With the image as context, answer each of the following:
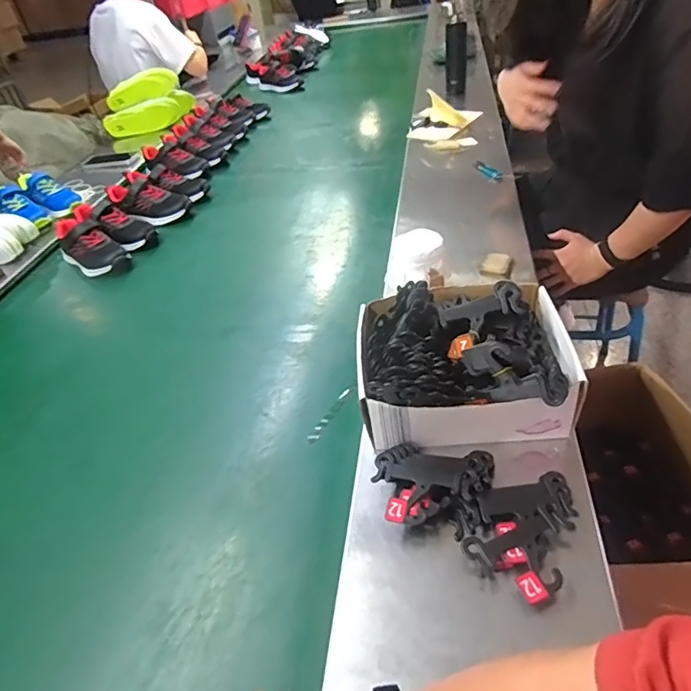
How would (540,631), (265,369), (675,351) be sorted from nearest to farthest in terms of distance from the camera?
1. (540,631)
2. (265,369)
3. (675,351)

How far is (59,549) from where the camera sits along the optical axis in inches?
23.22

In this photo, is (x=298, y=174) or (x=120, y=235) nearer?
(x=120, y=235)

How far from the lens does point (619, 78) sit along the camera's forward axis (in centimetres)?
75.5

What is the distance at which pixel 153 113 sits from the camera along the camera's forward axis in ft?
5.447

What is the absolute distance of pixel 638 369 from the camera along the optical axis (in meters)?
0.964

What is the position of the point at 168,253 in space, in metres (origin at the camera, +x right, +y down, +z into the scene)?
(-0.386, -0.201, 1.078)

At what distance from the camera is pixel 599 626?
0.412m

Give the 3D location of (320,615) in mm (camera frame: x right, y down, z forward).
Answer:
(-24, 261, 477)

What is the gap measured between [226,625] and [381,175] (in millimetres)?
1041

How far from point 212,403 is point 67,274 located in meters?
0.557

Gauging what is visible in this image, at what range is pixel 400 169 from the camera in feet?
3.957

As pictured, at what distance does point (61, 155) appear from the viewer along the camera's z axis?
7.833 ft

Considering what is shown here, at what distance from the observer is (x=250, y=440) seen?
0.677m

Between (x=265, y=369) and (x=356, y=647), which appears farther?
(x=265, y=369)

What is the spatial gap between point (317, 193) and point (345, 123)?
53.2cm

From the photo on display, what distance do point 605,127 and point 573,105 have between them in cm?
6.9

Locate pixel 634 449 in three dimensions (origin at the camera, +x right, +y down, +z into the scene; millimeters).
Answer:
(588, 211, 1006)

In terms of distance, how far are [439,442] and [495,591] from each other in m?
0.170

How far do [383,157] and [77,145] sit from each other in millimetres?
1791

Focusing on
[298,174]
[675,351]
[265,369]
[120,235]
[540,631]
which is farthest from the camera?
[675,351]

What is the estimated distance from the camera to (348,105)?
1.768 m

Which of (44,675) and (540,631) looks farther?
(44,675)
